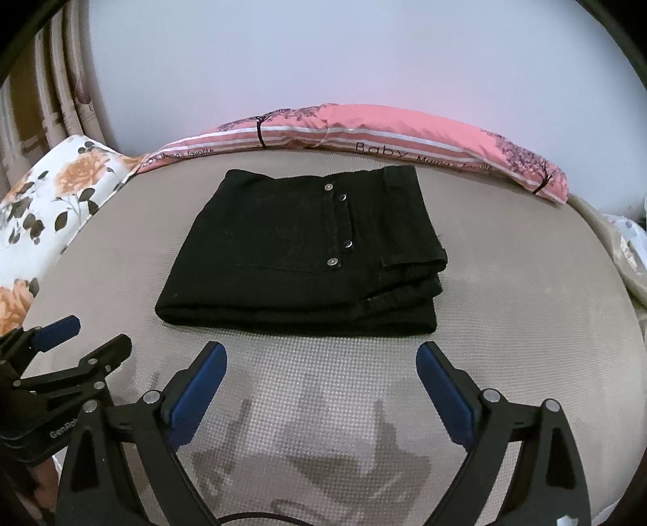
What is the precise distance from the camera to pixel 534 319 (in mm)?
202

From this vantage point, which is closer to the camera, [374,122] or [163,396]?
[163,396]

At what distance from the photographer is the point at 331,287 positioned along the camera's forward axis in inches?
8.12

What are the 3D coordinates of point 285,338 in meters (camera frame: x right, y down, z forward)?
(-0.032, 0.054, 0.212)

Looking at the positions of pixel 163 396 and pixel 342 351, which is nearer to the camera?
pixel 163 396

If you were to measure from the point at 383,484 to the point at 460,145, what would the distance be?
0.477 metres

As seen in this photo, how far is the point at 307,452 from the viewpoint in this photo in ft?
0.493

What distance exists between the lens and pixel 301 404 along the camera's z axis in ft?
0.574

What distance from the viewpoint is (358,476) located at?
0.136 meters

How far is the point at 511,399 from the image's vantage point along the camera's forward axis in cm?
15.5

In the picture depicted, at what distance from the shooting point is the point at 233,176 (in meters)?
0.316

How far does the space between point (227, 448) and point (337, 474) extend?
0.086 meters

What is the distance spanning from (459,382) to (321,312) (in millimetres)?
136

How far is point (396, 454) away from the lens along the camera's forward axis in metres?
0.144

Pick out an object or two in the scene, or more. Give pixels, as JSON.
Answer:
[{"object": "cable", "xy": [253, 515]}]

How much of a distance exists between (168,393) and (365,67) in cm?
63.6

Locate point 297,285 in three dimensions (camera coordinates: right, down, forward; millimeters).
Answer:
(-21, 8, 212)

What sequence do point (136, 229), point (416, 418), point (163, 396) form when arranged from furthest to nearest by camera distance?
point (136, 229), point (416, 418), point (163, 396)
